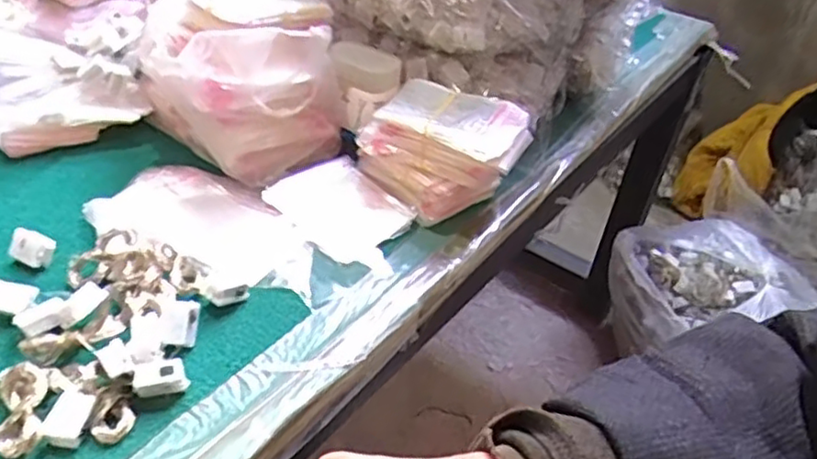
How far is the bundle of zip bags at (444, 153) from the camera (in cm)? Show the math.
Opposite edges: (523, 109), (419, 223)
Actual size ~ 12.6 cm
Size in pixels = sqrt((523 - 419)**2 + (223 - 109)**2) = 154 px
Focal length ~ 680 px
Distance from the camera = focal length * actual size / size in pixels = 680 * 12.6 / 154 = 55.6 cm
